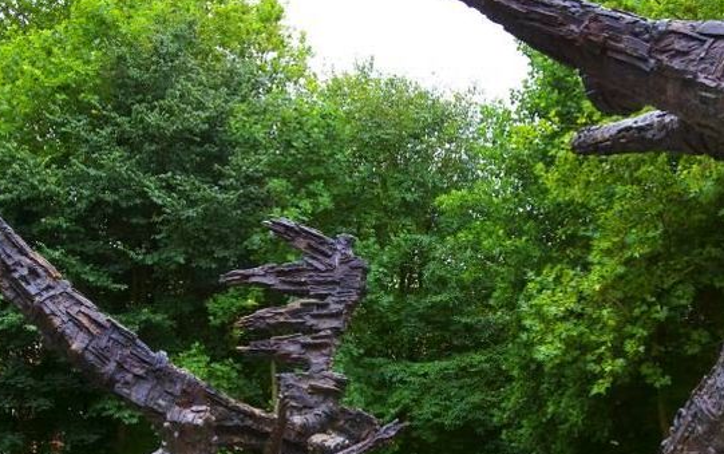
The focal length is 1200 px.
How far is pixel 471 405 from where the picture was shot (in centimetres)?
2167

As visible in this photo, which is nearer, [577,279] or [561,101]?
[577,279]

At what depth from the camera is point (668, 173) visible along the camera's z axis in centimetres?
1432

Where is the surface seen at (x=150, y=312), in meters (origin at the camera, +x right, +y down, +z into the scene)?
(-3.57, 1.46, 20.45)

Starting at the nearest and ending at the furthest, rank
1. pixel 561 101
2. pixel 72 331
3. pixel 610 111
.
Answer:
1. pixel 610 111
2. pixel 72 331
3. pixel 561 101

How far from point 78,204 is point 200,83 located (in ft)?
11.1

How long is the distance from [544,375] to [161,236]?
706cm

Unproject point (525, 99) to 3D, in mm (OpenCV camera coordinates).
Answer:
(2818, -2189, 20646)

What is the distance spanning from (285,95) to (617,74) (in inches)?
808

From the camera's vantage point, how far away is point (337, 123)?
76.8 ft

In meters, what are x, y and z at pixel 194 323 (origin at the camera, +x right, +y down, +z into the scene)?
(-3.05, 1.76, 21.98)

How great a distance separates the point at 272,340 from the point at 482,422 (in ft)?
45.4

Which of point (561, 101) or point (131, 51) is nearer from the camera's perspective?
point (561, 101)

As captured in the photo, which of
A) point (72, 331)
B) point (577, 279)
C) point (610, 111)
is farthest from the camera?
point (577, 279)

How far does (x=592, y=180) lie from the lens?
15.3 m

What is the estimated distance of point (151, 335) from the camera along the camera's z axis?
69.2 feet

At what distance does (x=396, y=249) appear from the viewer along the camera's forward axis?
22.8 m

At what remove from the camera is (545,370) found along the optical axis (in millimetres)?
17693

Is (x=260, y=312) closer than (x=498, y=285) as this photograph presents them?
Yes

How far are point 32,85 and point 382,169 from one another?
276 inches

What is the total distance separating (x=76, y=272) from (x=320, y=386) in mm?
12575

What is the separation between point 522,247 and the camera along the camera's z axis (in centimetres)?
1885

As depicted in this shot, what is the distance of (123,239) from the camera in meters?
21.9
